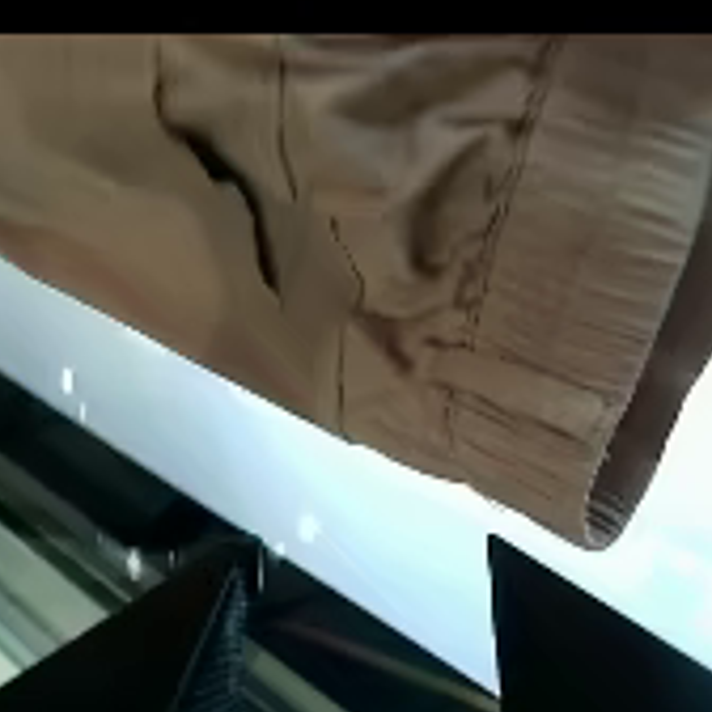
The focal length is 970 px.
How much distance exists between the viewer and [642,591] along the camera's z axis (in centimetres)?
24.6

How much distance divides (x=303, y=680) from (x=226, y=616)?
0.177 m

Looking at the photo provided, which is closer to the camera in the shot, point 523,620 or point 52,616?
point 523,620

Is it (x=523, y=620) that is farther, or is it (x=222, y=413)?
(x=222, y=413)

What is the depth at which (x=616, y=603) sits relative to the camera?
25.0cm

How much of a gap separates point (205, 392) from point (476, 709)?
5.19 inches

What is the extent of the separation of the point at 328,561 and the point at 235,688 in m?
0.145

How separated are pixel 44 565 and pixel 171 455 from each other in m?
0.086

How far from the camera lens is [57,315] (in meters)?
0.363

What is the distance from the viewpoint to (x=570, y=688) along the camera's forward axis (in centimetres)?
12.1

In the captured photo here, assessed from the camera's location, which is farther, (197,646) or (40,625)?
(40,625)

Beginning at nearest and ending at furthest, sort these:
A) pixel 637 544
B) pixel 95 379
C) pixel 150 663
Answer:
pixel 150 663
pixel 637 544
pixel 95 379

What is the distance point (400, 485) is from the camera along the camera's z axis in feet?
0.924

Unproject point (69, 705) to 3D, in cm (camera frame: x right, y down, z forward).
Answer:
(-3.1, 3.8, 10.0)

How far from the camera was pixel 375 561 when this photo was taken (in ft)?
0.942

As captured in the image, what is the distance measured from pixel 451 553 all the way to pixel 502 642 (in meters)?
0.123

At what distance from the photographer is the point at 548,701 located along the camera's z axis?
0.425ft

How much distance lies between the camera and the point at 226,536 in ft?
1.046

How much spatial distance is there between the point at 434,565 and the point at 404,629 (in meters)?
0.022

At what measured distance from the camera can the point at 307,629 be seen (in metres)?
0.301

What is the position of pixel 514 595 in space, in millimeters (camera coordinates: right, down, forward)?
(23, 35, 143)

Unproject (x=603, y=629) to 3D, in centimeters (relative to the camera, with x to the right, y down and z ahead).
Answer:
(3.2, 3.6, 12.8)

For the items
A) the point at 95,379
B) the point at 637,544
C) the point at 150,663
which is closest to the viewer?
the point at 150,663
